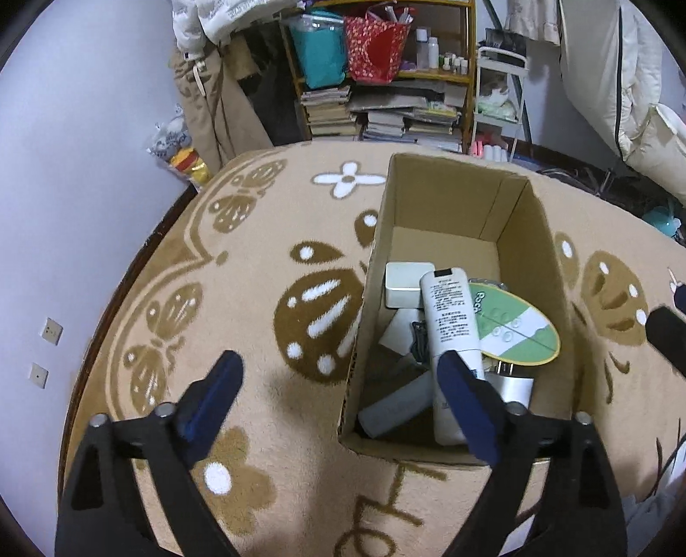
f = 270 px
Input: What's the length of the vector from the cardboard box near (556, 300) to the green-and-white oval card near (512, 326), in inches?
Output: 1.6 inches.
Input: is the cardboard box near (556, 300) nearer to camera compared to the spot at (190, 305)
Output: Yes.
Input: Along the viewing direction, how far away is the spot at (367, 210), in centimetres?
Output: 34.7 centimetres.
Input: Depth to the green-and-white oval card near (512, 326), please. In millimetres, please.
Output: 176 millimetres.
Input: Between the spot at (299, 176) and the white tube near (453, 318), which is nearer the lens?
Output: The white tube near (453, 318).
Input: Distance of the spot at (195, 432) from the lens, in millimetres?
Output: 62 millimetres.
